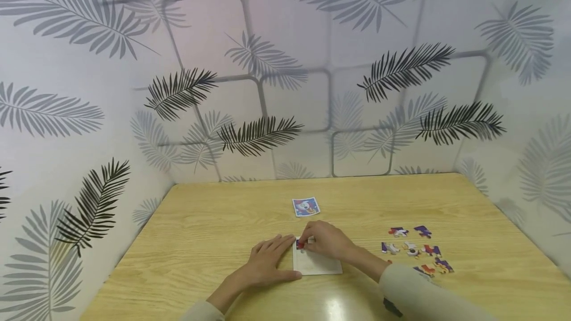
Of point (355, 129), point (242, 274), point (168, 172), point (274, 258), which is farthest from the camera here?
point (168, 172)

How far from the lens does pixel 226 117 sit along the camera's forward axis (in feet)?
2.240

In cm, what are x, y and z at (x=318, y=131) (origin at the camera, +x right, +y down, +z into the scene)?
(10.4, -9.9, 70.7)

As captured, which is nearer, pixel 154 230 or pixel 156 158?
pixel 154 230

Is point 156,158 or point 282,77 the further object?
point 156,158

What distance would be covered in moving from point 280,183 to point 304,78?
385 mm

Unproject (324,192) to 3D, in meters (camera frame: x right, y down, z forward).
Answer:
(0.131, 0.113, 0.750)

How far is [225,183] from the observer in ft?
2.729

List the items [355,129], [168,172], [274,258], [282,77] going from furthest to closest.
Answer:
[168,172]
[355,129]
[282,77]
[274,258]

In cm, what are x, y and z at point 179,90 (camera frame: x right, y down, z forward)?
(-29.2, -21.5, 63.8)

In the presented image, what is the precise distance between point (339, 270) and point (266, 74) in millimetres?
562

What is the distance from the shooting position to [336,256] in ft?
1.516

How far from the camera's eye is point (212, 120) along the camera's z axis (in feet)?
2.274

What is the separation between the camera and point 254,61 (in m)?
0.596

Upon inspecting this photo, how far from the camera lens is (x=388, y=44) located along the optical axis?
0.558m

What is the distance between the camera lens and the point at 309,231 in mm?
543

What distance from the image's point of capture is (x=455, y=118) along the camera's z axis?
657 mm

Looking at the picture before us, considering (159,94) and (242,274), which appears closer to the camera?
(242,274)

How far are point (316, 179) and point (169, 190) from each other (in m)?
0.519

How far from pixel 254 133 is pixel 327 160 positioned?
25.9 cm

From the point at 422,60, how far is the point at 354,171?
394 millimetres

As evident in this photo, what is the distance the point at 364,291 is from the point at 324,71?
581 mm

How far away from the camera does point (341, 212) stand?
663mm
